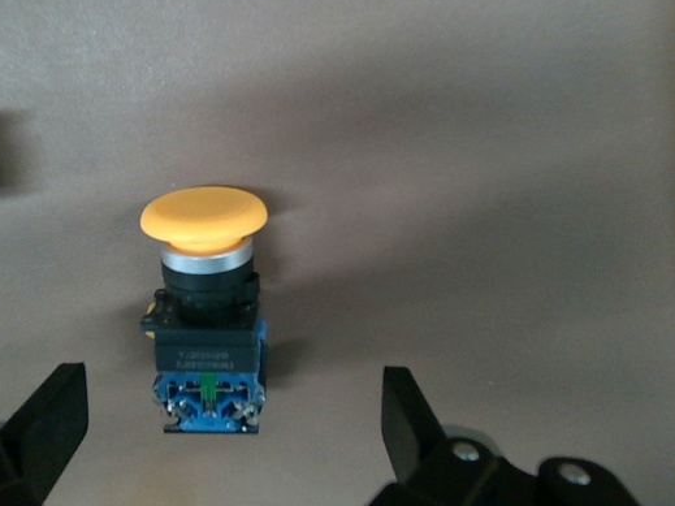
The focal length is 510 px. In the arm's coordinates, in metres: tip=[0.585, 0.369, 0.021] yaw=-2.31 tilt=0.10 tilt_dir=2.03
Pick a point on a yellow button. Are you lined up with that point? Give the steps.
Yellow button: at (204, 305)
Spot straight below the gripper: (240, 379)
Gap right in the image ≈ -0.010 m
Gap up in the image ≈ 0.027 m
Image right, in the arm's axes = (cos(yaw), sin(yaw)) = (cos(-2.31), sin(-2.31)) = (-0.674, -0.739)
Image up, in the arm's axes = (-sin(yaw), cos(yaw)) = (0.739, -0.674)
Move = gap right × image right + gap up × image up = -0.010 × (-0.674, -0.739) + 0.027 × (0.739, -0.674) = (0.027, -0.011) m
New position = tip + move = (0.585, 0.369) + (0.027, -0.011) = (0.612, 0.358) m
Length of the move = √(0.027² + (-0.011)²) = 0.029 m
Lined up (within 0.02 m)? 0.029 ≥ 0.02, so no
